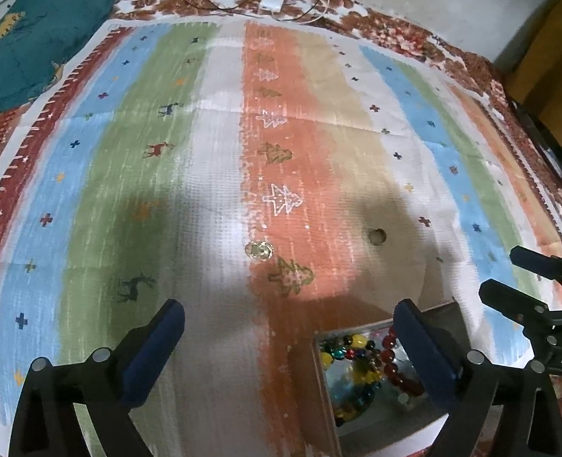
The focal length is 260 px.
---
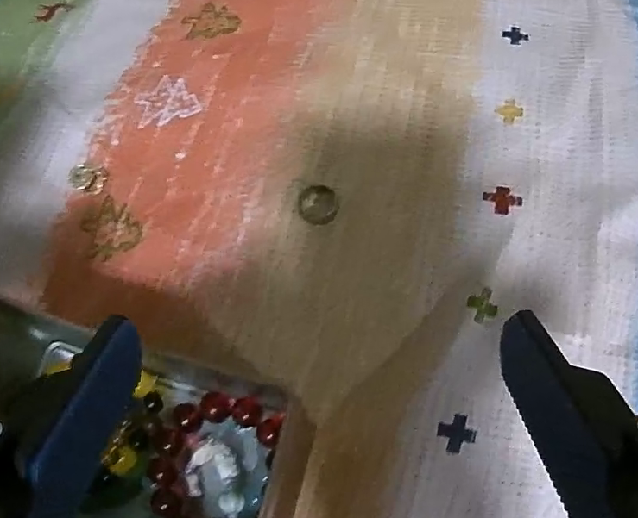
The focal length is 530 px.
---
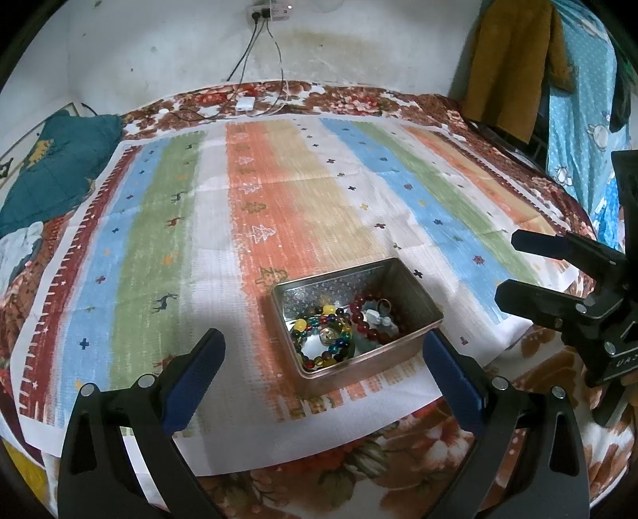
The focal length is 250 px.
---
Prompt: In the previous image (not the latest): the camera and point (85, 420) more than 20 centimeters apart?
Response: no

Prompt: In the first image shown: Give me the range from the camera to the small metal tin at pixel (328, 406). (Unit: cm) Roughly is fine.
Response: I'd say 13 centimeters.

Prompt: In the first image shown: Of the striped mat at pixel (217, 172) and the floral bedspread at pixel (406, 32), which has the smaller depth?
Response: Closer: the striped mat

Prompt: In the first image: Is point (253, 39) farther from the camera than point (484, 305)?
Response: yes

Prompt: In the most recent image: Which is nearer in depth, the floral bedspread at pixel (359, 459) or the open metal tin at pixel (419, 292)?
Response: The floral bedspread is closer.

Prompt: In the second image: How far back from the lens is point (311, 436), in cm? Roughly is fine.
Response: Roughly 22 centimeters.

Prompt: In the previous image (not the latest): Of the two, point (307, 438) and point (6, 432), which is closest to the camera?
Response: Point (6, 432) is closer.

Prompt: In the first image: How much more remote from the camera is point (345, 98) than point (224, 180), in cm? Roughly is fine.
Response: It's 14 centimeters deeper.

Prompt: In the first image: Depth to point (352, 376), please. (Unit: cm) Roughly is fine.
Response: About 19 centimeters.

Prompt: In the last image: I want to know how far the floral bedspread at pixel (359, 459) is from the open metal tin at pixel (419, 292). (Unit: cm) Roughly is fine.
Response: About 18 centimeters.

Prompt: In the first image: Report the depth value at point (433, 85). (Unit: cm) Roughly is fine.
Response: The camera is 59 centimeters from point (433, 85).

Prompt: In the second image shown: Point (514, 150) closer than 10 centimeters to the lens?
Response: no

